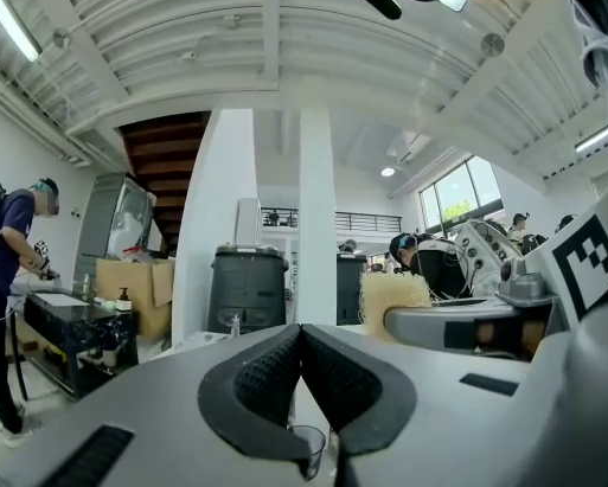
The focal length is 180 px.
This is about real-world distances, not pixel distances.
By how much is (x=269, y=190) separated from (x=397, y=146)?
4.07 m

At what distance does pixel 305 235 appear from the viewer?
1.06m

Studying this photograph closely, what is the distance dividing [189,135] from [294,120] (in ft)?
8.74

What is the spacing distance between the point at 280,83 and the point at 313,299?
6.236 feet

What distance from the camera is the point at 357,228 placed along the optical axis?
621.3cm

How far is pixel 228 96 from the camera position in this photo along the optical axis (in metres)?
1.33

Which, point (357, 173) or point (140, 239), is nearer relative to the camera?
point (140, 239)

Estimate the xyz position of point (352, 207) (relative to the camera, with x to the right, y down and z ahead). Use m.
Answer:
(1.736, -1.264, 6.207)

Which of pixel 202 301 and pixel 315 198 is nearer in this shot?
pixel 315 198

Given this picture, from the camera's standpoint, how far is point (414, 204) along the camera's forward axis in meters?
6.56

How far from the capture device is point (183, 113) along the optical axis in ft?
4.65

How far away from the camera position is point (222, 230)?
6.220ft

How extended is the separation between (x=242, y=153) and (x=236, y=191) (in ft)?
2.39

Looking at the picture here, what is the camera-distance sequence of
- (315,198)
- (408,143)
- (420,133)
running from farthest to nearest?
(408,143), (420,133), (315,198)

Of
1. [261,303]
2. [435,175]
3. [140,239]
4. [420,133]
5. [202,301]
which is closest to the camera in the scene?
[261,303]

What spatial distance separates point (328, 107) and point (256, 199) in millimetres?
1664

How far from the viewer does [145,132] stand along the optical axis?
1552 millimetres

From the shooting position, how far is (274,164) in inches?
187.64

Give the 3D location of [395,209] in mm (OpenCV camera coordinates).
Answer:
(3529, -1312, 6456)

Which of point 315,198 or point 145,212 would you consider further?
point 145,212

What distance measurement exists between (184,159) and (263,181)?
10.559 feet

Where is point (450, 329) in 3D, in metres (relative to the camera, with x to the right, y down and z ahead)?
(0.099, 0.059, 0.096)

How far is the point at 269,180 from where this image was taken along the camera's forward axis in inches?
202.64
